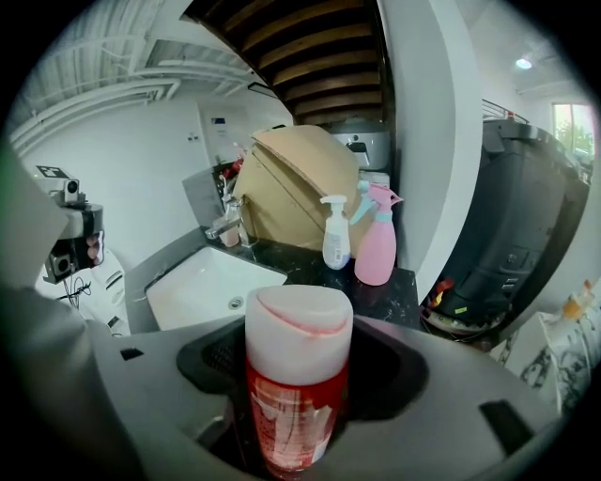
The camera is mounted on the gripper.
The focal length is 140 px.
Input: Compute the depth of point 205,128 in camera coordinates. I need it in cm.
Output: The camera depth at point 205,128 is 163 cm.
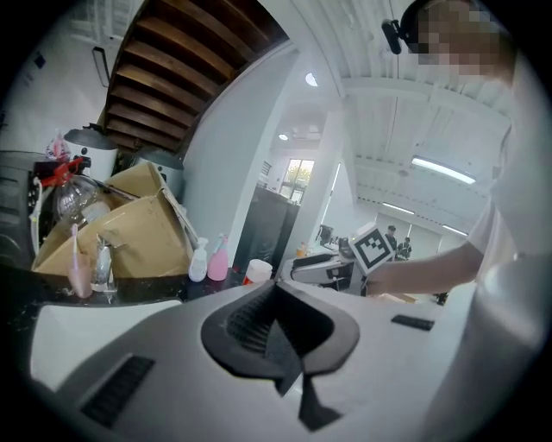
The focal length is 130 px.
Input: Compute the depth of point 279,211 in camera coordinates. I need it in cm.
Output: The camera depth at point 279,211 is 135 cm.
